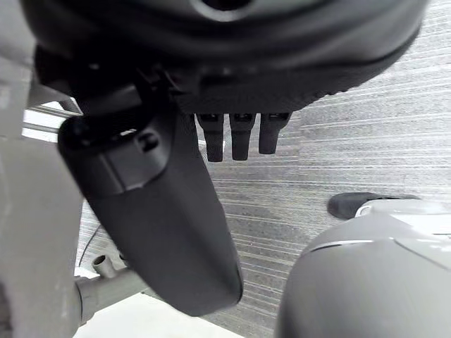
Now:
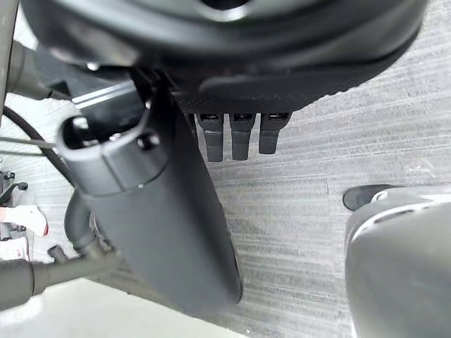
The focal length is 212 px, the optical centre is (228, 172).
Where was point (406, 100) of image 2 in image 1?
out of view
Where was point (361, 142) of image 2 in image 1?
out of view
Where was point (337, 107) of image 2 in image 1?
[425, 108]
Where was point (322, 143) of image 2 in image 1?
[401, 147]
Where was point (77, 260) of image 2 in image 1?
[124, 271]
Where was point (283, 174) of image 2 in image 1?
[346, 179]
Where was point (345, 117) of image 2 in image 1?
[434, 120]
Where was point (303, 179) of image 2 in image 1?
[372, 187]
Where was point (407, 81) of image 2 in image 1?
out of view
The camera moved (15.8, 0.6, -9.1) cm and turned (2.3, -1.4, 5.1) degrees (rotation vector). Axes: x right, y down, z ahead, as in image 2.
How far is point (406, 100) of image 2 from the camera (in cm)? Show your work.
Match in image 1: out of view, so can't triangulate
Depth ≈ 49.2 cm
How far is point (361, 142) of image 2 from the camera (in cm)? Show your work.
Match in image 1: out of view, so can't triangulate
Depth ≈ 53.6 cm
